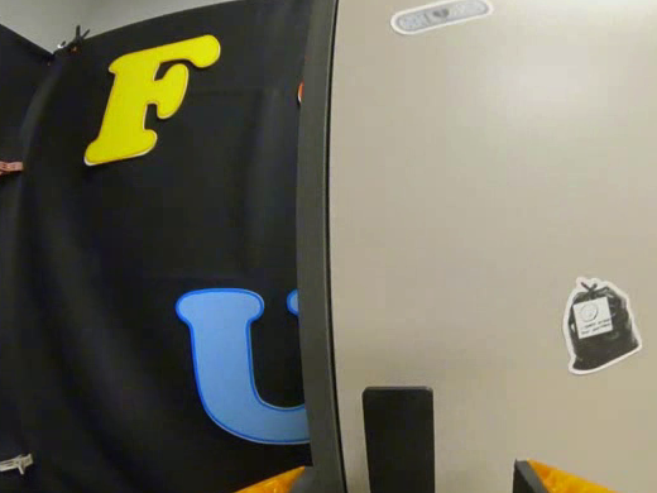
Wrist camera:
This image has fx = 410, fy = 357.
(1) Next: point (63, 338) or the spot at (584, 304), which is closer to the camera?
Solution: The spot at (584, 304).
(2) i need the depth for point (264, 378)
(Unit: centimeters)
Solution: 58.2 centimeters.
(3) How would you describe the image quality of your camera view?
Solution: The picture is fairly well lit but a little soft, with fine details blurred.
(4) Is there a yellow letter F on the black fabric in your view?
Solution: Yes
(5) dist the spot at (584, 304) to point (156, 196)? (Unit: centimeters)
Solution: 67.5 centimeters.
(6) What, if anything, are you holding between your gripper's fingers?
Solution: Nothing that can be seen
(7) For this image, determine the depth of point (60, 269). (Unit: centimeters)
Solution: 65.8 centimeters.
